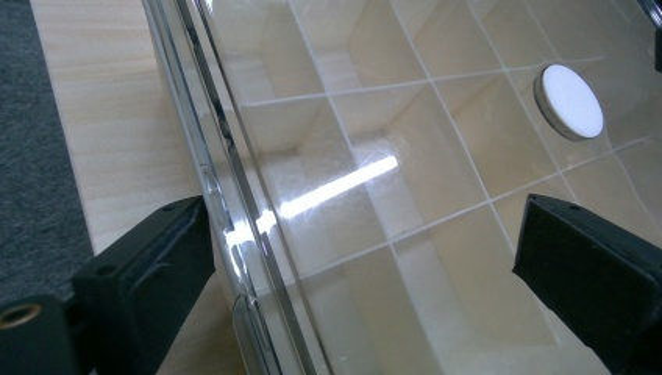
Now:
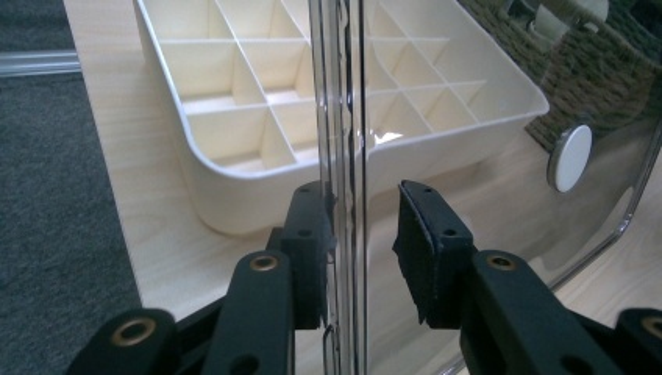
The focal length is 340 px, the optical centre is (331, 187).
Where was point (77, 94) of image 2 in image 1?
hidden
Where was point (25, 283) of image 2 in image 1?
[22, 245]
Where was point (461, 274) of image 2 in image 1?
on the gripper
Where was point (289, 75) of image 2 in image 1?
[384, 120]
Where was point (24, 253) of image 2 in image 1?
[17, 211]
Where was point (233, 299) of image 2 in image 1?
on the gripper
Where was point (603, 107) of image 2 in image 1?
out of view
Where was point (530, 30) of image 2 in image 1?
out of view
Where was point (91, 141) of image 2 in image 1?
hidden
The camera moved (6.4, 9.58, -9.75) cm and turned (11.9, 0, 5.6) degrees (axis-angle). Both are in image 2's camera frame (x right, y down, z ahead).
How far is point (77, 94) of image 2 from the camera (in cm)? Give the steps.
Same point in image 1: hidden, so can't triangulate
Depth by eye: about 94.9 cm
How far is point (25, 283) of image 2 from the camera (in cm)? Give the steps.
Same point in image 1: (22, 245)
Lens distortion: small
Corrected for the turn = (22, 245) rotated by (-11.9, 0, -5.6) degrees = (12, 354)
Disparity in y = 354 - 283 = 71 px
Pixels from centre = 354 - 187 = 167 px
Depth = (focal length * move down - pixels from centre * move ahead) / disparity = (340 * 9.58 - 167 * (-9.75)) / 71 = (3257.2 - (-1628.25)) / 71 = 4885.45 / 71 = 68.8 cm
